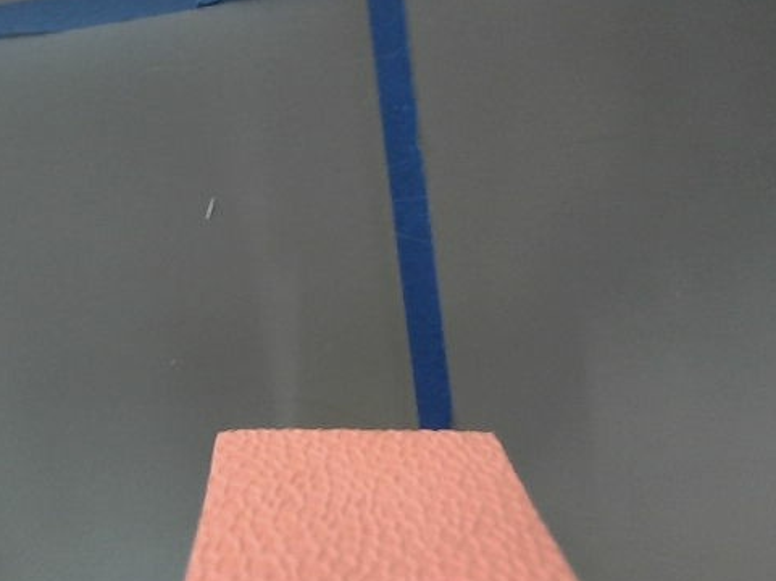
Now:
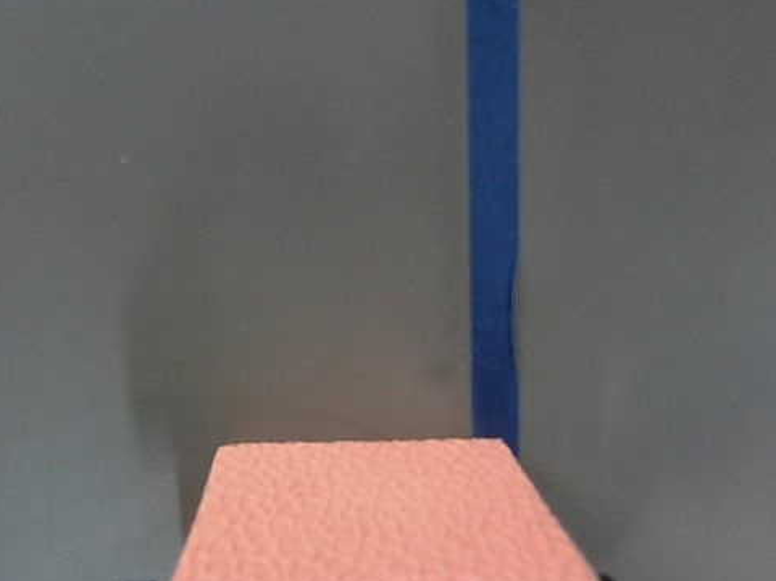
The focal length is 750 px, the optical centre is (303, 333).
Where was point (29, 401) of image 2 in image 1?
[95, 528]
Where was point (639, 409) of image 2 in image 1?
[541, 509]
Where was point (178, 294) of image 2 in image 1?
[197, 446]
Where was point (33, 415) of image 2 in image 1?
[98, 538]
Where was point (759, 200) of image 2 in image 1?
[610, 353]
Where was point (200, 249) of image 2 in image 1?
[211, 413]
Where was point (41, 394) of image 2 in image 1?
[103, 523]
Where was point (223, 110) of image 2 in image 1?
[220, 317]
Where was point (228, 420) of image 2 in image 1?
hidden
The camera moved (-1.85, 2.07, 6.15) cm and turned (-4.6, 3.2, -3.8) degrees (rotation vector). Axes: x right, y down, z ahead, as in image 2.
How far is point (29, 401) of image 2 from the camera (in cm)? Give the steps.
Same point in image 1: (95, 528)
Lens distortion: small
Corrected for the turn = (95, 528) rotated by (4.6, -3.2, 3.8) degrees = (42, 452)
Disparity in y = 452 - 401 = 51 px
Pixels from centre = 452 - 333 = 119 px
Depth = (focal length * move down - pixels from centre * move ahead) / disparity = (750 * 2.07 - 119 * 6.15) / 51 = (1552.5 - 731.85) / 51 = 820.65 / 51 = 16.1 cm
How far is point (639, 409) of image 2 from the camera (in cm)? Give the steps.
Same point in image 1: (541, 509)
Lens distortion: small
Corrected for the turn = (541, 509) rotated by (4.6, -3.2, 3.8) degrees = (483, 458)
Disparity in x = 483 - 639 = -156 px
Pixels from centre = 483 - 303 = 180 px
Depth = (focal length * move right - pixels from centre * move ahead) / disparity = (750 * (-1.85) - 180 * 6.15) / (-156) = (-1387.5 - 1107) / (-156) = -2494.5 / (-156) = 16.0 cm
